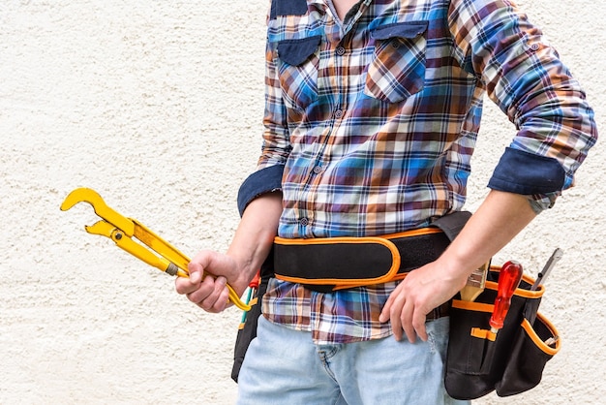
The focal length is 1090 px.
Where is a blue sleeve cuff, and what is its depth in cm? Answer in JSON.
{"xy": [527, 173], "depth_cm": 176.1}
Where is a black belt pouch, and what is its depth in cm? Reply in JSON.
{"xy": [500, 349], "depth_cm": 194.0}
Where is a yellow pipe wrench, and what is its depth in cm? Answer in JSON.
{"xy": [138, 233], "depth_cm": 193.8}
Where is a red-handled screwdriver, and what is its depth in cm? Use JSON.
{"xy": [505, 293], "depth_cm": 189.2}
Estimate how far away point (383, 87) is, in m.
1.902
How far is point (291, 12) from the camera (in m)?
2.090
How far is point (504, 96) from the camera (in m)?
1.807
